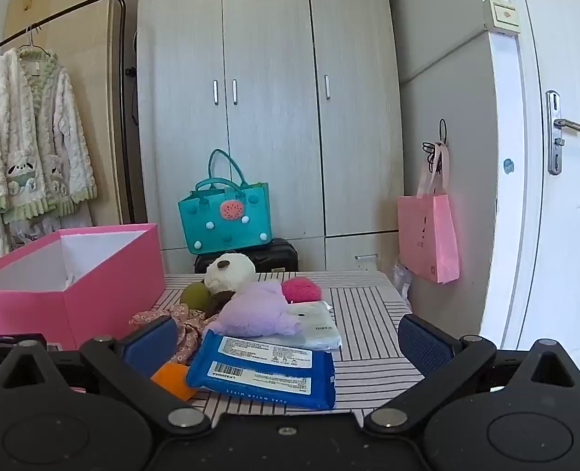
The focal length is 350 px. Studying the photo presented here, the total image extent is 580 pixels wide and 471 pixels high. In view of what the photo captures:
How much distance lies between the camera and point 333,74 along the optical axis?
3.892 ft

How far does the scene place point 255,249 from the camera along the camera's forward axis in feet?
3.738

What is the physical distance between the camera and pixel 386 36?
3.833 feet

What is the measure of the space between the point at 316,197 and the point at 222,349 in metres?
1.032

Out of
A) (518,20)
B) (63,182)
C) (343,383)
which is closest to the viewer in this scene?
(343,383)

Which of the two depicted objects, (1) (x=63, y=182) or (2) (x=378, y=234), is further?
(2) (x=378, y=234)

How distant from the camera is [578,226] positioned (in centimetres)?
69.1

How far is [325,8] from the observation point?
111.9 centimetres

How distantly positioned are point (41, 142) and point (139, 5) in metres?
0.649

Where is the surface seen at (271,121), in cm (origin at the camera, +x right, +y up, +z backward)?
(-6.6, 41.3, -120.4)

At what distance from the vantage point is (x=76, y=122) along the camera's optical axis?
1.091 metres

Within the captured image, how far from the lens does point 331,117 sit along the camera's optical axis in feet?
4.016

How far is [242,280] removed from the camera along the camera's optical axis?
44.0 cm

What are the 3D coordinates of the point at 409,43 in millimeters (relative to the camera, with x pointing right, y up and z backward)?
(460, 743, -1119)

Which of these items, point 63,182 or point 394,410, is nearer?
point 394,410

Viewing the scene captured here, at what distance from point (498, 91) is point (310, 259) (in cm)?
91.4

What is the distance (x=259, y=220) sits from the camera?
111.0 centimetres

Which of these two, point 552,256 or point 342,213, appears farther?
point 342,213

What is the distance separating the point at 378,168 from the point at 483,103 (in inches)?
23.73

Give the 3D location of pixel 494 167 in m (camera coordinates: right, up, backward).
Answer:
(0.483, 0.161, -0.699)

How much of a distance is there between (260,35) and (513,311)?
1230mm

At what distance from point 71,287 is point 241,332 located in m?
0.168

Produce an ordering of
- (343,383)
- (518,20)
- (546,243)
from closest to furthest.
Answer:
(343,383) → (518,20) → (546,243)
